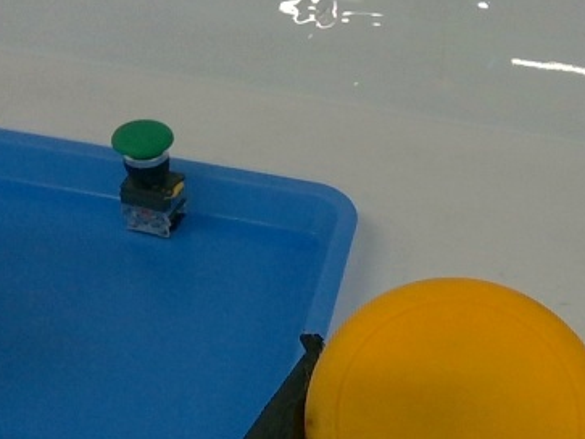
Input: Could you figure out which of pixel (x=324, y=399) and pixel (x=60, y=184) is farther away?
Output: Pixel (x=60, y=184)
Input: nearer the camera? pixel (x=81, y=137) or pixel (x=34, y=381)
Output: Pixel (x=34, y=381)
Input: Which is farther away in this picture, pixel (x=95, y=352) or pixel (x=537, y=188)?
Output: Pixel (x=537, y=188)
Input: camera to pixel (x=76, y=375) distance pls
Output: 14.9 inches
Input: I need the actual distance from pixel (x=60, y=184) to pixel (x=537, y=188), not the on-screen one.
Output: 14.7 inches
